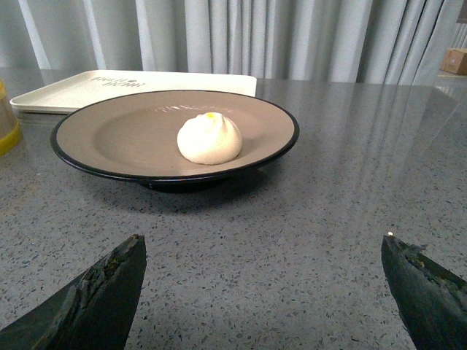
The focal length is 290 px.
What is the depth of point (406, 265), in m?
0.086
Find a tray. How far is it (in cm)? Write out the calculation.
Pixel: (88, 87)
Edge pixels: (14, 98), (250, 75)
Span in the image = √((250 − 14)² + (98 − 75)²) = 237 px
True span ≈ 44.9 cm
Distance from the camera = focal length × true span ÷ span in the image = 290 × 44.9 ÷ 237 = 54.9 cm
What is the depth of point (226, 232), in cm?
21.8
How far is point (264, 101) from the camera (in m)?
0.339
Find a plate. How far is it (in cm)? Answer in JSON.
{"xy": [120, 138], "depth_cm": 29.5}
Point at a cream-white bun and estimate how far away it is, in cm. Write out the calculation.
Pixel: (209, 138)
Edge pixels: (177, 138), (241, 138)
Span in the image = 241 − 177 = 64 px
True span ≈ 5.7 cm
Distance from the camera = focal length × true span ÷ span in the image = 290 × 5.7 ÷ 64 = 25.8 cm
